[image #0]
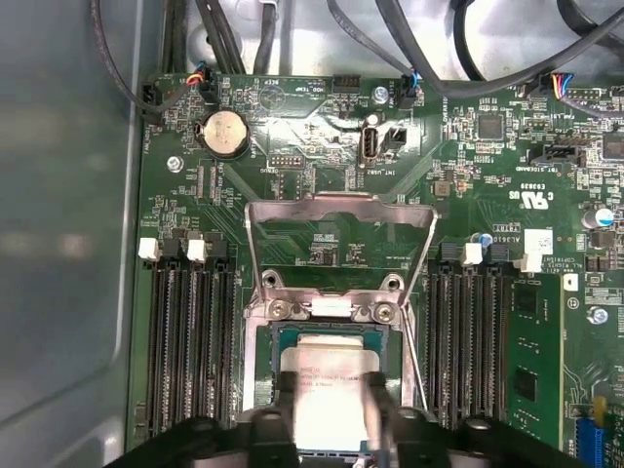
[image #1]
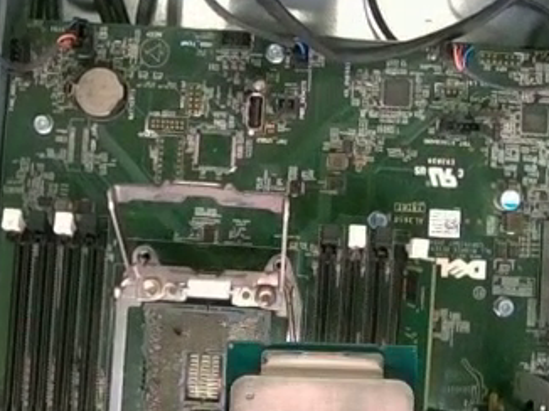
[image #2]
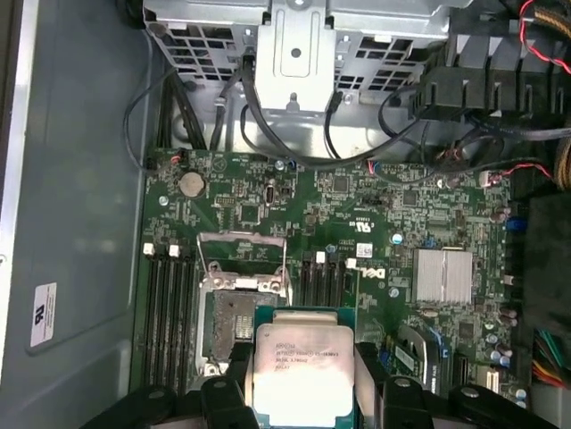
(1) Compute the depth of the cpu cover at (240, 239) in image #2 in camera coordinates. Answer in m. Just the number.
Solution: 0.292
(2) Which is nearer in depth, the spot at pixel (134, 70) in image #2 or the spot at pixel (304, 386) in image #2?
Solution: spot at pixel (304, 386) in image #2
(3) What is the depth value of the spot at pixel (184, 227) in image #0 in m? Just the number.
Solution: 0.178
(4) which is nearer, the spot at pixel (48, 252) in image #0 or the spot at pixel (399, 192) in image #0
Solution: spot at pixel (48, 252) in image #0
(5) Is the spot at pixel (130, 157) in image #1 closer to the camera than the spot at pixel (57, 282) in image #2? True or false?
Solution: false
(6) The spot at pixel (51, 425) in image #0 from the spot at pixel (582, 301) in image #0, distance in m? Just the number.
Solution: 0.218
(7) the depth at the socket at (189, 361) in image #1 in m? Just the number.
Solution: 0.273
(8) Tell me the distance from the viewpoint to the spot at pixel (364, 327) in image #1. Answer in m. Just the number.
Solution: 0.272
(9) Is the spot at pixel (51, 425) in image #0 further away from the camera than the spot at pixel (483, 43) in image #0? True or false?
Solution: false
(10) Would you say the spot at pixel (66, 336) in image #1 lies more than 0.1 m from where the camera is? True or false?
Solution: true
